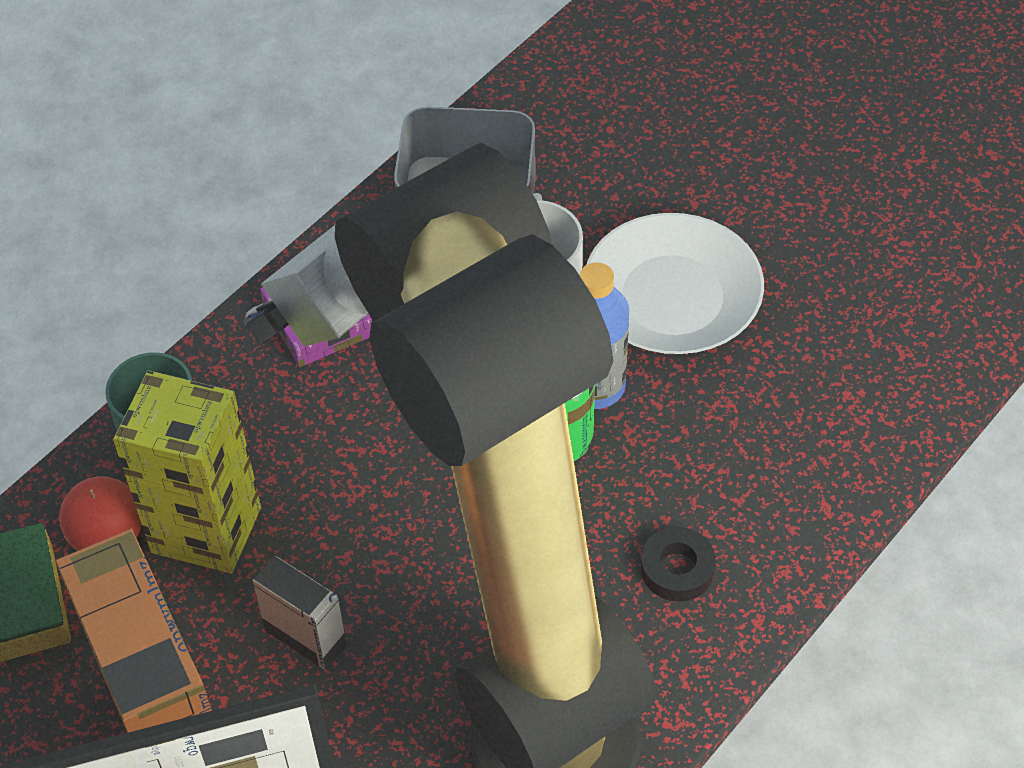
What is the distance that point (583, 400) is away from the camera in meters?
1.696

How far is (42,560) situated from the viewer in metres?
1.675

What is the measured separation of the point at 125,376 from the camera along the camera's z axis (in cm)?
173.5

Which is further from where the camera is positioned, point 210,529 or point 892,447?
point 892,447

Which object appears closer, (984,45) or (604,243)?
(604,243)

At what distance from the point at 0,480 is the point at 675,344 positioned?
1.194 m

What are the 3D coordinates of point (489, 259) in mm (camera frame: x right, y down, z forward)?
(-14, -79, 1229)

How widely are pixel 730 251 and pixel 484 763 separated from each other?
0.594 m

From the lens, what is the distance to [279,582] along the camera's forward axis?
5.241 feet

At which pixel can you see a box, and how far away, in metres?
(300, 612), 1.584 metres

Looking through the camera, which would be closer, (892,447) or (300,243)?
(892,447)

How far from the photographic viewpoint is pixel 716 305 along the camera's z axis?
6.122 ft

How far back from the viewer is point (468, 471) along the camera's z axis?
1276mm

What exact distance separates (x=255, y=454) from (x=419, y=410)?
57.7 centimetres

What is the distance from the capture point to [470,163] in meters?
1.358

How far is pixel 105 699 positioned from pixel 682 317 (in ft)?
2.118

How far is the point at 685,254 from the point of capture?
6.240 ft

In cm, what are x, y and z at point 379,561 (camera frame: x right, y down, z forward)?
(-11.7, 15.7, 171.2)
